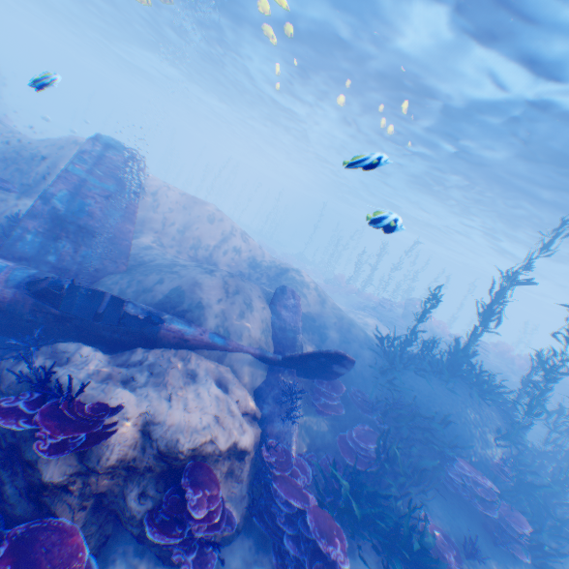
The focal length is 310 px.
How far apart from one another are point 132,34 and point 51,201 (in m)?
31.6

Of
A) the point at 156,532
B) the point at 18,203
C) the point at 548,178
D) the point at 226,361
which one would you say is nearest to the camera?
the point at 156,532

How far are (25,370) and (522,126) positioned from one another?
62.3 feet

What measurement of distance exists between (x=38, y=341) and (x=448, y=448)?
10774 millimetres

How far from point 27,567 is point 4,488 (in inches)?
50.9

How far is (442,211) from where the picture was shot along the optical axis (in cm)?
3282

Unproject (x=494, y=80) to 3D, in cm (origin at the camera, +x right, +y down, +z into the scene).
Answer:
(817, -790, 1194)

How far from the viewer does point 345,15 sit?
12.8m

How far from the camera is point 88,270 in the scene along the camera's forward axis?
8.16 m

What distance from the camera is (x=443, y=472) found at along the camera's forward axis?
348 inches

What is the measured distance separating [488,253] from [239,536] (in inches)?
1774

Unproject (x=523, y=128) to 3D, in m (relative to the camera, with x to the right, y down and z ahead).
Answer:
(10.63, -6.96, 13.70)

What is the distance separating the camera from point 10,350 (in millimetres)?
6473

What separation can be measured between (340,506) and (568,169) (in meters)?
18.2

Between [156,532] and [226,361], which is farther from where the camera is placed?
[226,361]

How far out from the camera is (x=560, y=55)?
9590 mm

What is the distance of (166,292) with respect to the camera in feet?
26.2

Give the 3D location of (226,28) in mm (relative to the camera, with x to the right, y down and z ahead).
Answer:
(-3530, -15694, 19104)

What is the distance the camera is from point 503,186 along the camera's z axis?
2000 cm

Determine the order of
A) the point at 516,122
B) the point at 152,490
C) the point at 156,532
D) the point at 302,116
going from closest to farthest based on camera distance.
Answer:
the point at 156,532 → the point at 152,490 → the point at 516,122 → the point at 302,116

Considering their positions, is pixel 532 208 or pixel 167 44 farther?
pixel 167 44

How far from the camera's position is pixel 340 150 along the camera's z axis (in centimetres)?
3098
